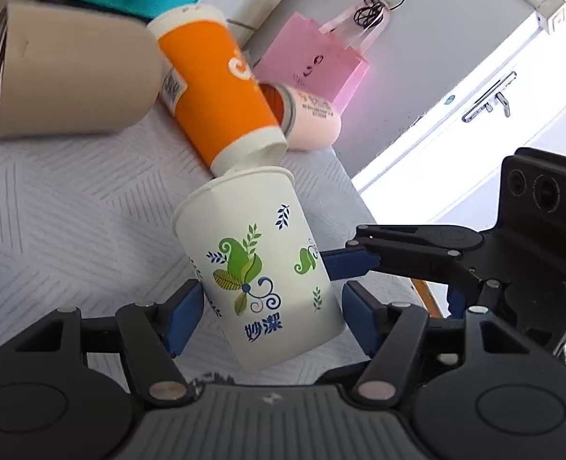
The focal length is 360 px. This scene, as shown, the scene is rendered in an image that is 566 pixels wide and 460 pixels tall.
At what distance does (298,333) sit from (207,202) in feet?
0.20

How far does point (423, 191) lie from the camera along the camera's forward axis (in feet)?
4.04

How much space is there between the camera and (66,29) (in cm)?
13.3

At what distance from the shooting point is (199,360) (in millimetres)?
174

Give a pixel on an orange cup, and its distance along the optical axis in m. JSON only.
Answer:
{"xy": [223, 86], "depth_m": 0.231}

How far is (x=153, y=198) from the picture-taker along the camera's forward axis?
0.21 meters

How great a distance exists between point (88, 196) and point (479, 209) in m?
1.73

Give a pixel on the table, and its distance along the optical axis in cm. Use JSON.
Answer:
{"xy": [27, 220], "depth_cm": 14.6}

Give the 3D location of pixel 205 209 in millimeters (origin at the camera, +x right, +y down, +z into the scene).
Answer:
(-29, -8, 133)

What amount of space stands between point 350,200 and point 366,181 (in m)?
0.62

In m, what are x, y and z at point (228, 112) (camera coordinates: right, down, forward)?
(-0.037, -0.079, 0.230)

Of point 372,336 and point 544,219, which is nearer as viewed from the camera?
point 372,336

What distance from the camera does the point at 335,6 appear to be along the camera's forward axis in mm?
931

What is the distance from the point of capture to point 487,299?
143mm

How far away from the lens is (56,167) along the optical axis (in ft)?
0.57

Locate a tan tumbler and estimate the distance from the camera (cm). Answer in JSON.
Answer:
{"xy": [70, 72], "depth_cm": 14.0}

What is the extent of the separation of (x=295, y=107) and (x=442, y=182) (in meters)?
1.10

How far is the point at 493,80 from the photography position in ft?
2.49

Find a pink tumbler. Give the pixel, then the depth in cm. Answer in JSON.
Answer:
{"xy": [313, 120], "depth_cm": 32.5}

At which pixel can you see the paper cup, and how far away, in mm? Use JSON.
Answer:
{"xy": [261, 263], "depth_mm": 133}

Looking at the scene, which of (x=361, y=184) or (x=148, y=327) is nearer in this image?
(x=148, y=327)

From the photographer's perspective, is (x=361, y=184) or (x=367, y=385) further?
(x=361, y=184)
